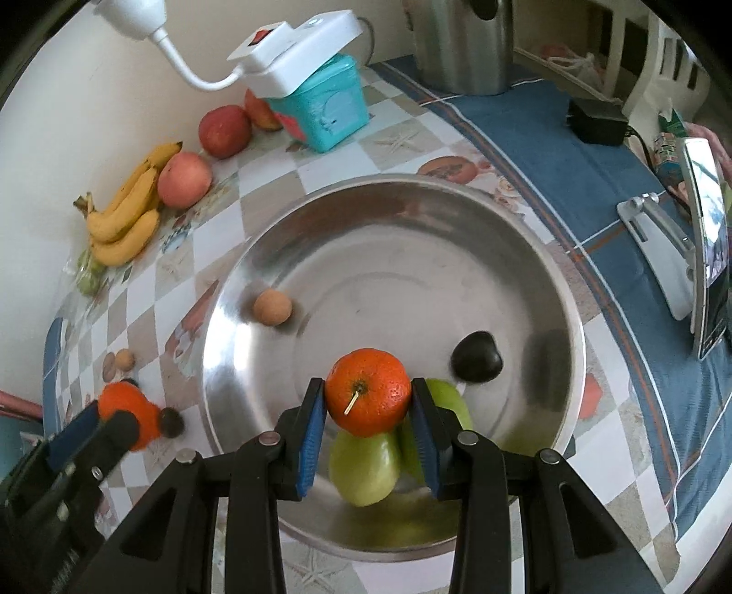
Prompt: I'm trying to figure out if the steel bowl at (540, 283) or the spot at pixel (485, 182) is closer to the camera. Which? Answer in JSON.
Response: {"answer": "steel bowl at (540, 283)"}

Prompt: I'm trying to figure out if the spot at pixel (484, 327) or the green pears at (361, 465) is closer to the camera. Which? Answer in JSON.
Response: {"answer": "green pears at (361, 465)"}

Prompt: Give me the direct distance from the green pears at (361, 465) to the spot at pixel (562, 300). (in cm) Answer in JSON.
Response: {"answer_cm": 13.5}

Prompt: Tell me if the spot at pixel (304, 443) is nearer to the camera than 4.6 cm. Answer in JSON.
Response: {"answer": false}

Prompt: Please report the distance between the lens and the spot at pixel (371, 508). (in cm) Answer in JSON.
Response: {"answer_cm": 13.8}

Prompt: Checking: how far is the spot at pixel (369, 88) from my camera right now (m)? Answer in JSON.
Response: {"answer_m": 0.280}

